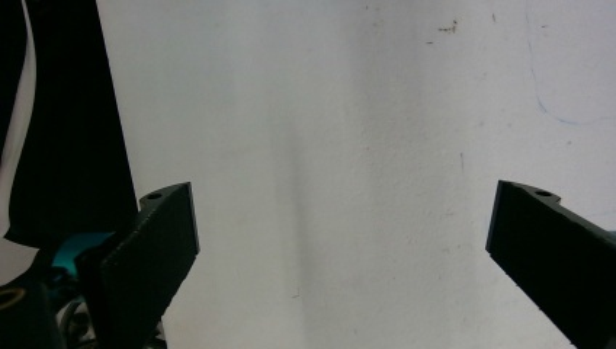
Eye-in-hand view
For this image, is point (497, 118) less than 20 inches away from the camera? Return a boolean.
true
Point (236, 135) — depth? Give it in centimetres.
22.3
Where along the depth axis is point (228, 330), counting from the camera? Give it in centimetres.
23.2
